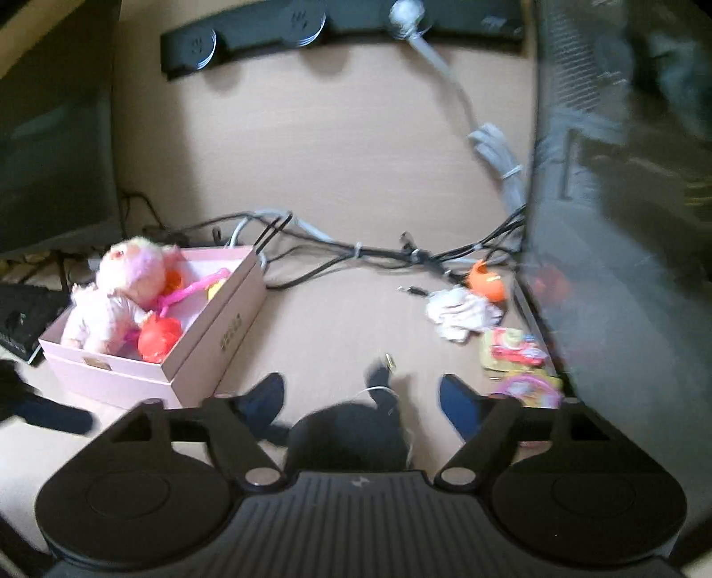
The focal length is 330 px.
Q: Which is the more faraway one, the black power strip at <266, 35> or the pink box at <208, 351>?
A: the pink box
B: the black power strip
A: B: the black power strip
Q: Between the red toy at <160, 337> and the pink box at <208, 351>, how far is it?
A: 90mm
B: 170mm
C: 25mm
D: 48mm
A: D: 48mm
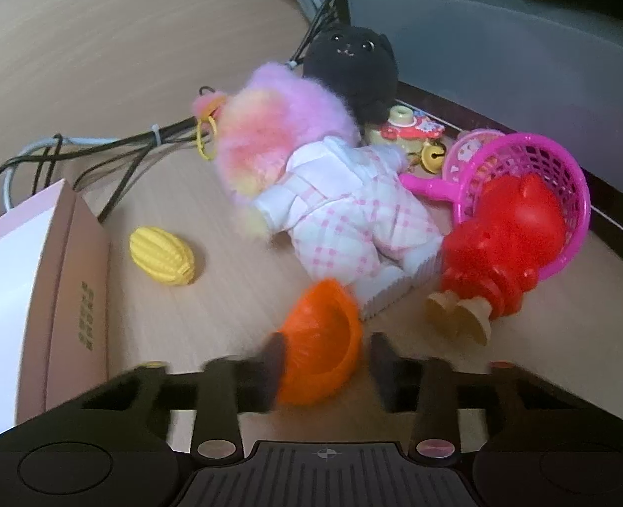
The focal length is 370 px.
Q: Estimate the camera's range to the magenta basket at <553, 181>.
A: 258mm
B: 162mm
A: B: 162mm
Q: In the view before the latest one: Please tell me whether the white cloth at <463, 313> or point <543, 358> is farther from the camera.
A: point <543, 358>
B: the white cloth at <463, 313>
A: B: the white cloth at <463, 313>
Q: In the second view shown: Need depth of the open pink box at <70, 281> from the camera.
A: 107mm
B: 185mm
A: B: 185mm
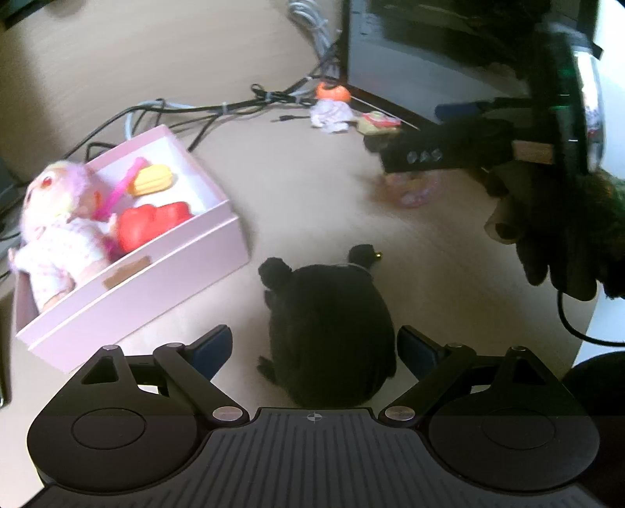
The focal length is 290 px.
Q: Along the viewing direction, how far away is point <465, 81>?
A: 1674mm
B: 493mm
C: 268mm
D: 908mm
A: C: 268mm
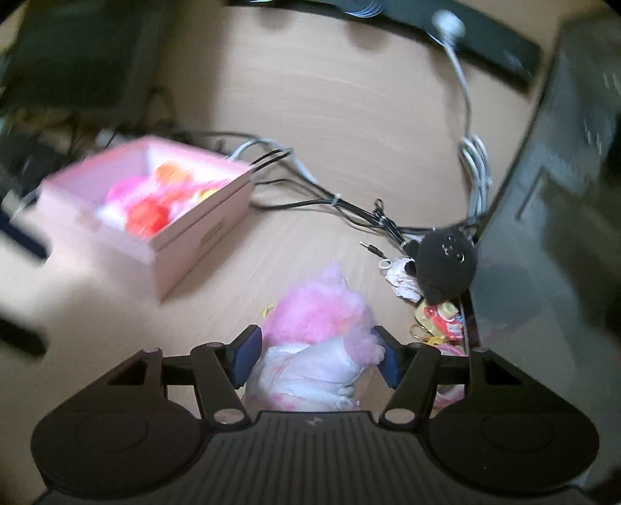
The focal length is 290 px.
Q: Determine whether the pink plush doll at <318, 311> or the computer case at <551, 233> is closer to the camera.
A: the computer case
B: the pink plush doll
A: B: the pink plush doll
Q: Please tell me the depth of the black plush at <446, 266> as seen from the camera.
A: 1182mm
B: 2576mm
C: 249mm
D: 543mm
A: C: 249mm
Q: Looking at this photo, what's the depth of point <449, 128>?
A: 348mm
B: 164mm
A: A: 348mm
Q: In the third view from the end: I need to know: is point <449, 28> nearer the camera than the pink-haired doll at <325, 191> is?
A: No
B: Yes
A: A: No
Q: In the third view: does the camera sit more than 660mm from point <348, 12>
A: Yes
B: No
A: B: No
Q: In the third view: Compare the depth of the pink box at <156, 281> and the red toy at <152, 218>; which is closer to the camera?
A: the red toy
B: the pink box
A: B: the pink box
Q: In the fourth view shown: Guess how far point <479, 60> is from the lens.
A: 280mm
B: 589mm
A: A: 280mm
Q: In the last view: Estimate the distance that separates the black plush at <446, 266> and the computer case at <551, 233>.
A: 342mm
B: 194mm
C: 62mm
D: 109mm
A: D: 109mm
